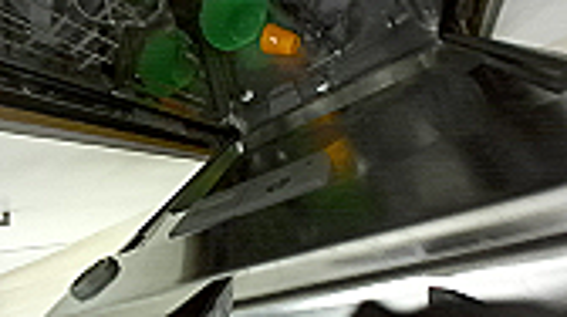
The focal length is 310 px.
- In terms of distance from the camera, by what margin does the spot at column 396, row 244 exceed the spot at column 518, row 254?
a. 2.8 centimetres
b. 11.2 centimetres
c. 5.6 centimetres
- a. 2.8 centimetres
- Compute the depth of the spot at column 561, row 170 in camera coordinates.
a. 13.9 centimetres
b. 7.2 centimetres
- a. 13.9 centimetres
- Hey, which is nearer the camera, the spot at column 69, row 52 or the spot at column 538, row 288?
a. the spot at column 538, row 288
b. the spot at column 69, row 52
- a. the spot at column 538, row 288
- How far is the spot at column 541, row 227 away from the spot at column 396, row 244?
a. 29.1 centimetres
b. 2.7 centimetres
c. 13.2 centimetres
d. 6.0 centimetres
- d. 6.0 centimetres
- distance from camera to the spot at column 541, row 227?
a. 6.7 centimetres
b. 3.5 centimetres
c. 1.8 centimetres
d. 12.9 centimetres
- d. 12.9 centimetres
